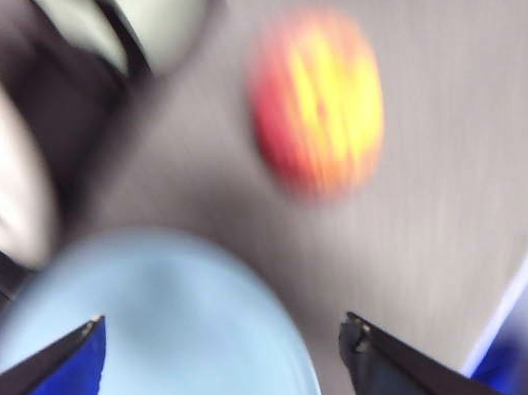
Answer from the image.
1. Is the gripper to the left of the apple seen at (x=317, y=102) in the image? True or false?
True.
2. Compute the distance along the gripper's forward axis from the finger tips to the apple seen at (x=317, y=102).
0.126 m.
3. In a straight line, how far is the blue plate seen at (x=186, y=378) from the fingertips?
0.147 m.
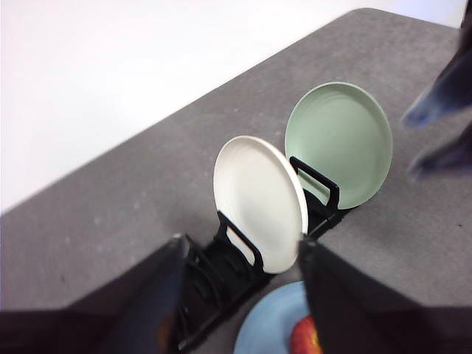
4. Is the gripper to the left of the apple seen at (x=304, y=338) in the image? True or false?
True.
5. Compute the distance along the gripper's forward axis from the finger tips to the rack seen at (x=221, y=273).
0.324 m.
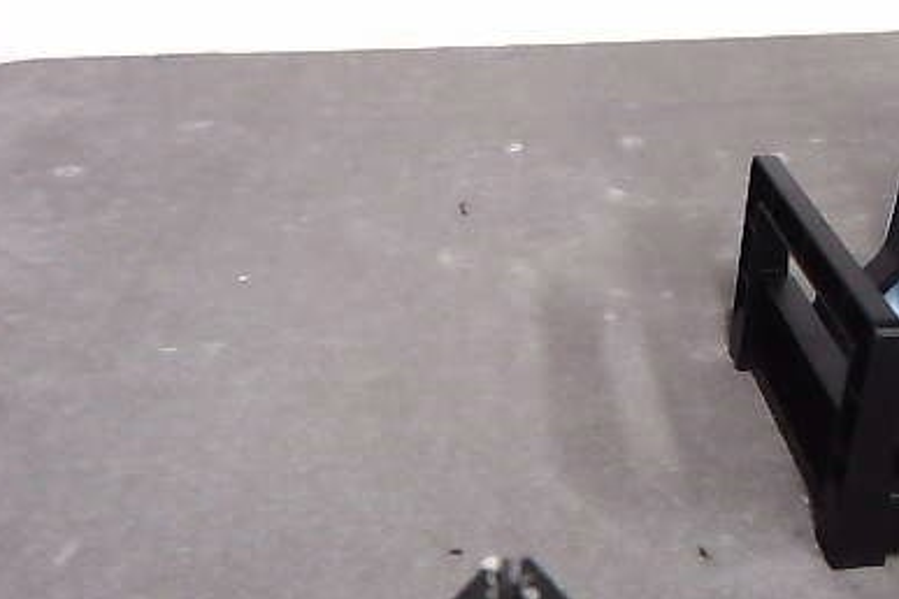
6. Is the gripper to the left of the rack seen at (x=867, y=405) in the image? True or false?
True.
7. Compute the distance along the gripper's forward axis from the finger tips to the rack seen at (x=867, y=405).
0.142 m.
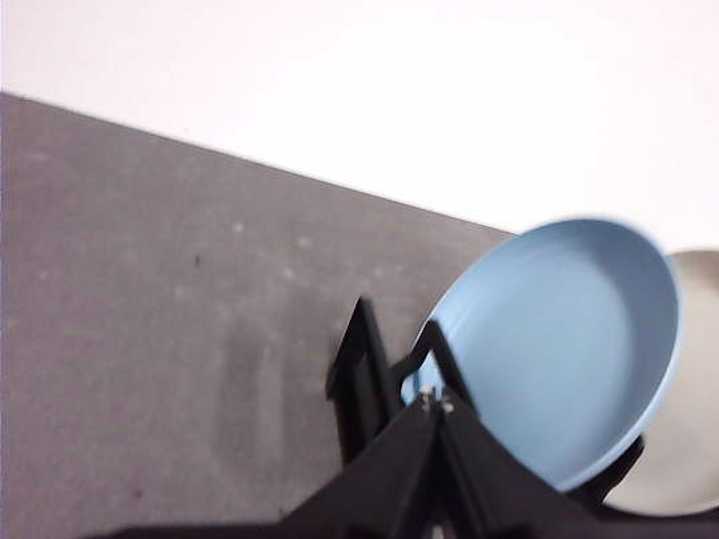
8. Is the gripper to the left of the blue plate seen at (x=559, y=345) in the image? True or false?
True.
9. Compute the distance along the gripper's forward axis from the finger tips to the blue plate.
0.246 m.
